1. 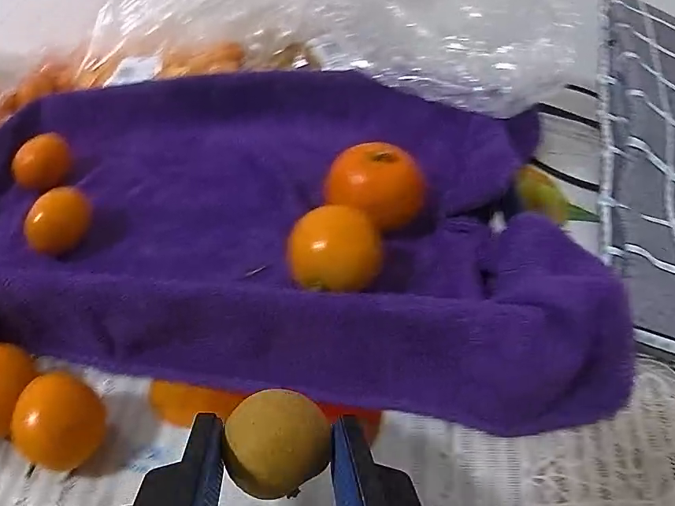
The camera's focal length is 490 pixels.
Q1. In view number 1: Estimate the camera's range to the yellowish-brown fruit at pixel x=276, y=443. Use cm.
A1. 10.3 cm

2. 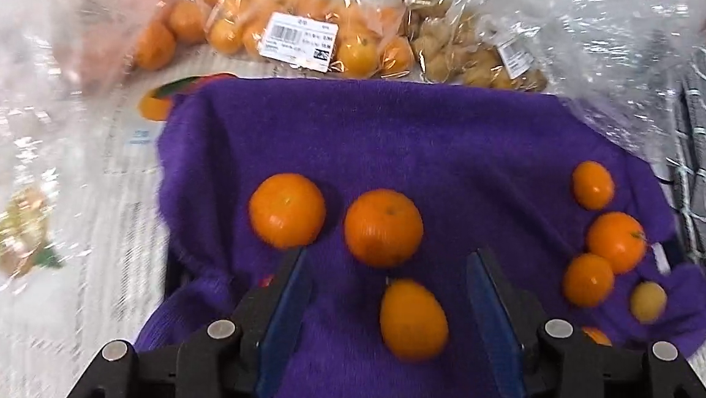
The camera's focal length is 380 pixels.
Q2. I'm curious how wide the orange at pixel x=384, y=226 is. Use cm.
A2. 4.2 cm

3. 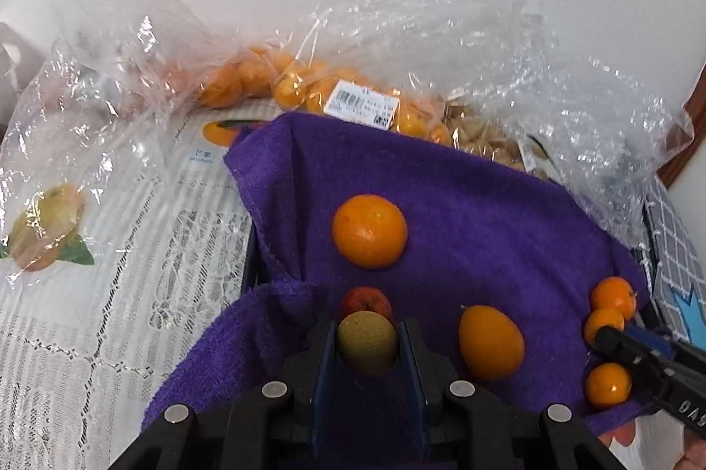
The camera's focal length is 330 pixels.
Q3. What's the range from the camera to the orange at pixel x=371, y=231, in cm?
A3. 16.1 cm

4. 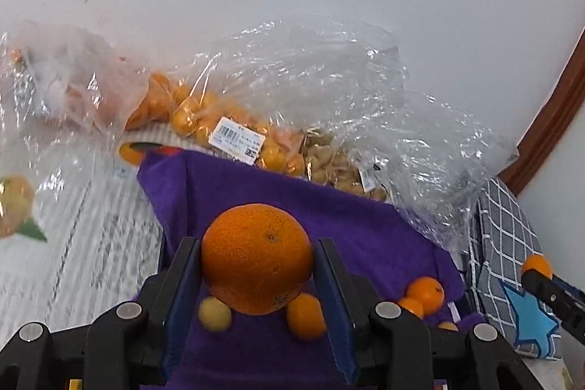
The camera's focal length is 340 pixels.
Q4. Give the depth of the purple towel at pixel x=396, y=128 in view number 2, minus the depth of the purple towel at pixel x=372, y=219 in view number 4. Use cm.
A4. -12.0 cm

